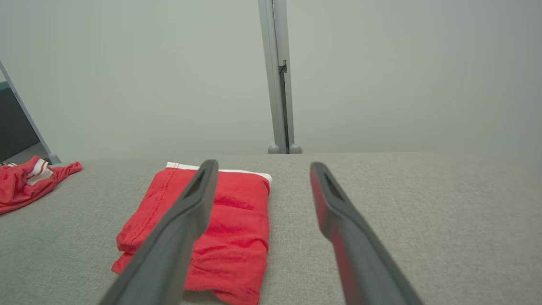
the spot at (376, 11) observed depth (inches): 21.6
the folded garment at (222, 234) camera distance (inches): 9.4
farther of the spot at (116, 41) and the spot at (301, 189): spot at (116, 41)
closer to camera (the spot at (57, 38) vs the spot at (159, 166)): spot at (159, 166)
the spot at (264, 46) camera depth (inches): 24.6
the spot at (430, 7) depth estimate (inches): 20.7
